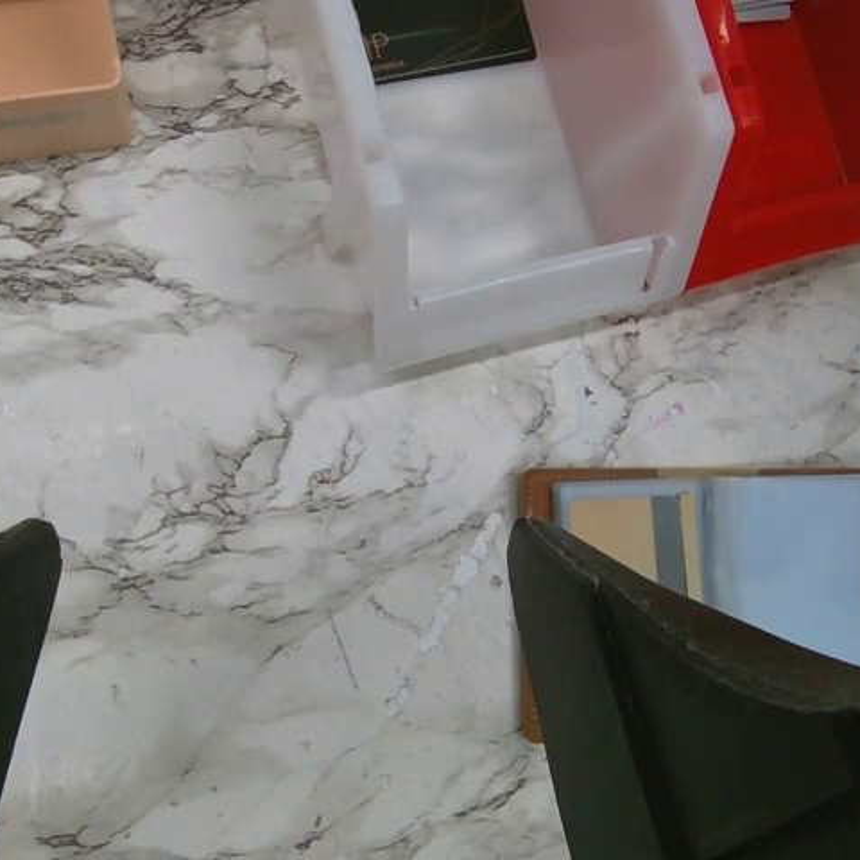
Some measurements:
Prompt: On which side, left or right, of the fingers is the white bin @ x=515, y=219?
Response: right

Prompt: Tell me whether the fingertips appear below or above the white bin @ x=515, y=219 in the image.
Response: below

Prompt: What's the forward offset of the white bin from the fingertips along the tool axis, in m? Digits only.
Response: 0.185

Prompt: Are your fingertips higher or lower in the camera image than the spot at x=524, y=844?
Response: higher

